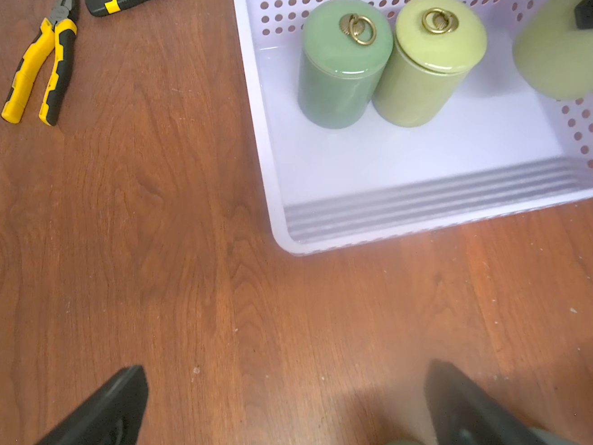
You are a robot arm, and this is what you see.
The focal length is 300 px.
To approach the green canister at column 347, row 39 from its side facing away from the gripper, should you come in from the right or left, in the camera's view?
right
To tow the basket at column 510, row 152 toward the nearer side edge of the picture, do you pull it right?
yes
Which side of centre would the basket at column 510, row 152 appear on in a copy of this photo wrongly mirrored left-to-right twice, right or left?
right
